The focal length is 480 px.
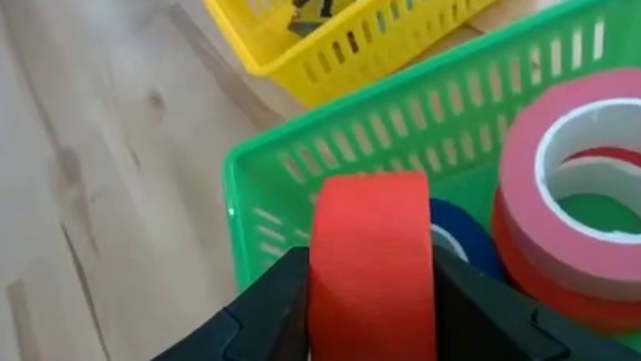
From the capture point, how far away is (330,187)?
10.5cm

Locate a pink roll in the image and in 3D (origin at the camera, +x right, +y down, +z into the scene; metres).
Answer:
(634, 179), at (0.094, 0.000, 0.140)

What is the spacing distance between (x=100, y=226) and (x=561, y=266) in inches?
9.10

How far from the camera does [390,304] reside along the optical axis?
0.09 metres

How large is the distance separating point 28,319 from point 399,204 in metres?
0.24

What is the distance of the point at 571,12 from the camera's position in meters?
0.14

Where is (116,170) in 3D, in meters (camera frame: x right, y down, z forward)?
(-0.116, -0.005, 0.275)

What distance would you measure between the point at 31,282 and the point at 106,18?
0.20 metres

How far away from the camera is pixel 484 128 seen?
0.578ft

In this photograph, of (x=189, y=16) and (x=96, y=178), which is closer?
(x=96, y=178)

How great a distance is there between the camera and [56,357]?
0.23m

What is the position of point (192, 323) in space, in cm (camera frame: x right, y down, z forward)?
(-5.6, 6.3, 21.1)

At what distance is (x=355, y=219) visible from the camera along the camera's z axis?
0.10 m

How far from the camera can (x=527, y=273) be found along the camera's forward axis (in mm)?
124

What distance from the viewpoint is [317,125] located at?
15.7 centimetres

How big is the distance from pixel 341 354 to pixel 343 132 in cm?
8.8

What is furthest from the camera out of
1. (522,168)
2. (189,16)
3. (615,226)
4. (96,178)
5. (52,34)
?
(52,34)

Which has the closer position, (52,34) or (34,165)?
(34,165)
